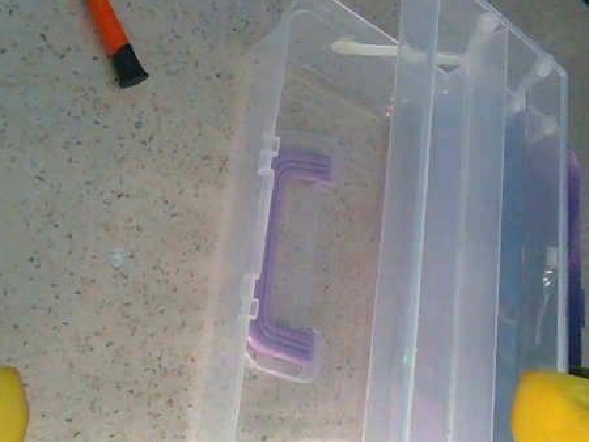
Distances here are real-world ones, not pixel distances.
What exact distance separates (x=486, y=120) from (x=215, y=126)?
0.14m

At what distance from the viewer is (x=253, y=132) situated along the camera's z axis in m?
0.31

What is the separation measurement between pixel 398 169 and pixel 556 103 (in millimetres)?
141

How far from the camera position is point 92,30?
24.8 centimetres

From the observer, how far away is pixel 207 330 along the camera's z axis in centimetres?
27.8

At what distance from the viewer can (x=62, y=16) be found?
238 millimetres

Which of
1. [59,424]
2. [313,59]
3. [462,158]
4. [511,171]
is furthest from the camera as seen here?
[313,59]

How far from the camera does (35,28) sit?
0.23 meters

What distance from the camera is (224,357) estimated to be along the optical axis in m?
0.28

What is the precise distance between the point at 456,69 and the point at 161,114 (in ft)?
0.51

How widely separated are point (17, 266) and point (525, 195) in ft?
0.87

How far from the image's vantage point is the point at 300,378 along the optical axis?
319 millimetres

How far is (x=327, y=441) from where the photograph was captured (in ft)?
1.08

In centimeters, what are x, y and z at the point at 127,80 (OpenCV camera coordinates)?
(-8.3, -7.0, 24.8)

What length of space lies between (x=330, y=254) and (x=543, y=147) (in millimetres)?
142

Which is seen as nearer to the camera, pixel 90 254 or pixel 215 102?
pixel 90 254

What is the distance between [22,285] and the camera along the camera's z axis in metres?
0.22

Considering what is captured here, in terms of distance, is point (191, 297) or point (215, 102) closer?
point (191, 297)

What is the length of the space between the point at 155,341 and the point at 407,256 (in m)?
0.14

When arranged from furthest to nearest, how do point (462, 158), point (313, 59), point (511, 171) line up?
point (313, 59) → point (511, 171) → point (462, 158)

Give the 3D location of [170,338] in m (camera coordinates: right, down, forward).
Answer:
(-0.065, 0.061, 0.264)

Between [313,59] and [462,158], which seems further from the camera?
[313,59]

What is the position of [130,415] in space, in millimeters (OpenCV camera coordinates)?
(-81, 95, 246)
